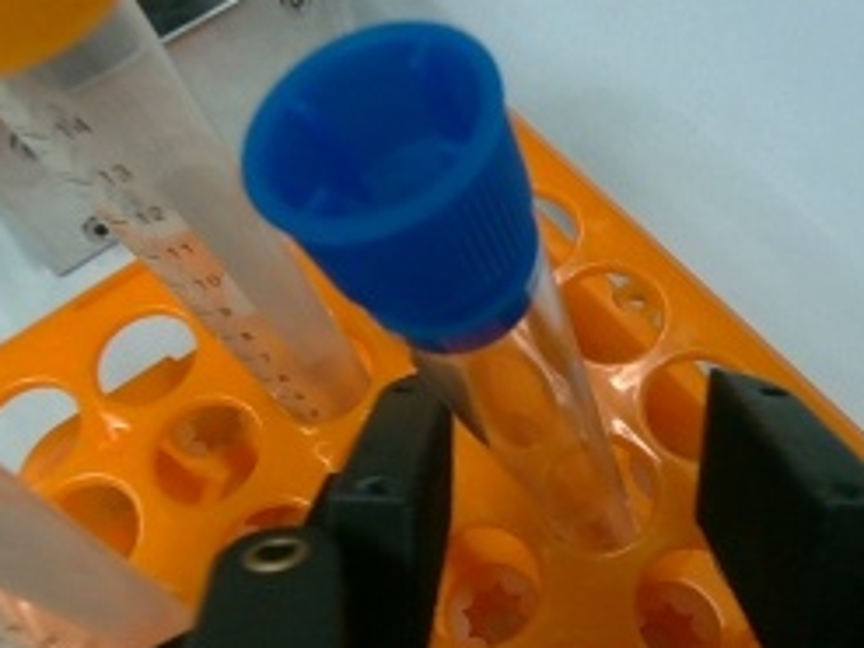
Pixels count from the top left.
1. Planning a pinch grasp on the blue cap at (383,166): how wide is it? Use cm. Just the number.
2.0
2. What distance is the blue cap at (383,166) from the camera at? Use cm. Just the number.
5.2
